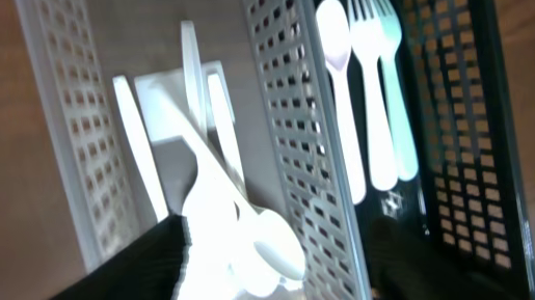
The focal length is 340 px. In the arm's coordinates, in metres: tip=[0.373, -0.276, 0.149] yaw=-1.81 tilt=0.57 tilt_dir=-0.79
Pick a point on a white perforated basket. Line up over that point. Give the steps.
White perforated basket: at (49, 82)
Spot straight below the gripper: (205, 164)
Offset right in the image ≈ -0.074 m
Offset up in the image ≈ 0.047 m
Image right, in the arm's axes = (cos(yaw), sin(yaw)) = (cos(-1.81), sin(-1.81)) = (-0.237, -0.972)
Image up, in the arm's axes = (-sin(yaw), cos(yaw)) = (0.972, -0.237)
Move = offset right × image right + offset up × image up = -0.074 × (-0.237, -0.972) + 0.047 × (0.972, -0.237) = (0.063, 0.061) m
New position = tip + move = (0.373, -0.276) + (0.063, 0.061) = (0.436, -0.215) m
Distance to move = √(0.063² + 0.061²) = 0.088 m
Lined up before the move (within 0.02 m)? 0.088 ≥ 0.02, so no
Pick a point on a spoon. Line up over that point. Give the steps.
Spoon: at (333, 33)
Spot straight below the gripper: (205, 164)
Offset right in the image ≈ 0.088 m
Offset up in the image ≈ 0.096 m
Image right, in the arm's axes = (cos(yaw), sin(yaw)) = (cos(-1.81), sin(-1.81)) = (-0.237, -0.972)
Image up, in the arm's axes = (-sin(yaw), cos(yaw)) = (0.972, -0.237)
Move = offset right × image right + offset up × image up = 0.088 × (-0.237, -0.972) + 0.096 × (0.972, -0.237) = (0.072, -0.108) m
New position = tip + move = (0.373, -0.276) + (0.072, -0.108) = (0.445, -0.384) m
Distance to move = √(0.072² + (-0.108)²) = 0.130 m
Lined up before the move (within 0.02 m)? 0.130 ≥ 0.02, so no
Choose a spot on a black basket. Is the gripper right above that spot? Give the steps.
Black basket: at (459, 104)
Spot straight below the gripper: (205, 164)
Offset right in the image ≈ 0.167 m
Offset up in the image ≈ 0.045 m
Image right, in the arm's axes = (cos(yaw), sin(yaw)) = (cos(-1.81), sin(-1.81)) = (-0.237, -0.972)
Image up, in the arm's axes = (-sin(yaw), cos(yaw)) = (0.972, -0.237)
Move = offset right × image right + offset up × image up = 0.167 × (-0.237, -0.972) + 0.045 × (0.972, -0.237) = (0.004, -0.173) m
New position = tip + move = (0.373, -0.276) + (0.004, -0.173) = (0.377, -0.449) m
Distance to move = √(0.004² + (-0.173)²) = 0.173 m
Lined up (within 0.02 m)? 0.173 ≥ 0.02, so no
